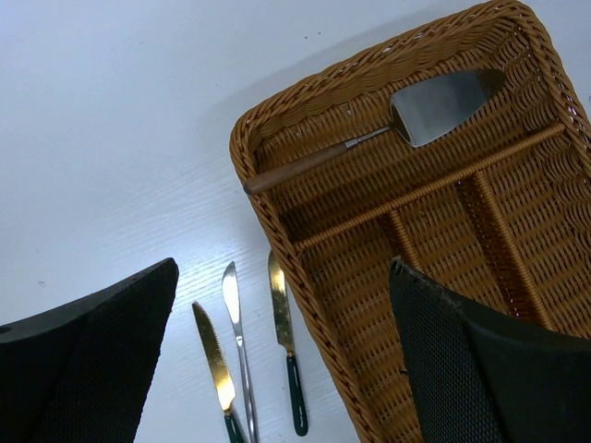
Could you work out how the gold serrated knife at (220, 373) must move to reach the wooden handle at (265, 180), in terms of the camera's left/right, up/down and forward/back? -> right 5.2 centimetres, up 18.4 centimetres, back 7.3 centimetres
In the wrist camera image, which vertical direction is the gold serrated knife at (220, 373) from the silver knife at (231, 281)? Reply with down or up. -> down
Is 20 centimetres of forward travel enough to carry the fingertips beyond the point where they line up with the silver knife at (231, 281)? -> yep
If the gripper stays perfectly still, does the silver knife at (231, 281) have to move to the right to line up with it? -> yep
